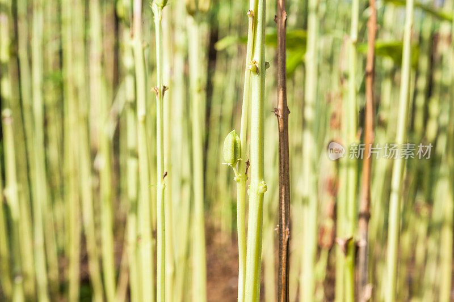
Operator: the green seed pod at pixel x=232, y=148 how wide
Answer in inches. Leave out the unit.
Robot: 0.4
Operator: Need the green seed pod at pixel x=232, y=148's length. Answer in inches. Leave out the unit.
Robot: 0.9
Operator: From the camera, how far is the green plant stem at pixel x=160, y=158 in inches? Leave out the unit.
Robot: 16.3
